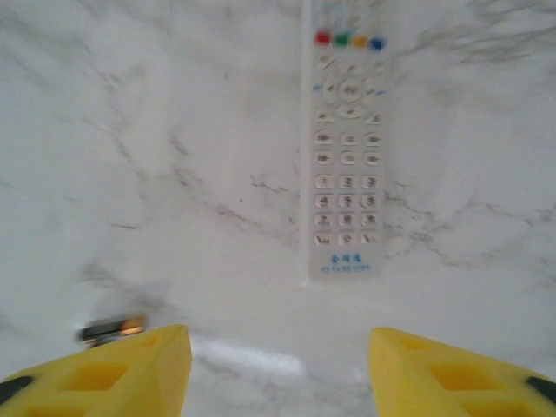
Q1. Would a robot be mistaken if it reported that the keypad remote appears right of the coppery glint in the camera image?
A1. no

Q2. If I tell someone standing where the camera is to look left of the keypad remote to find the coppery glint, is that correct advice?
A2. yes

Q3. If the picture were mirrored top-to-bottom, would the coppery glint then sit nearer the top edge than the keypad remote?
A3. yes

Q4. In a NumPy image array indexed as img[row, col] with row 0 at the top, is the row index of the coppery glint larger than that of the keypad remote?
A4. yes

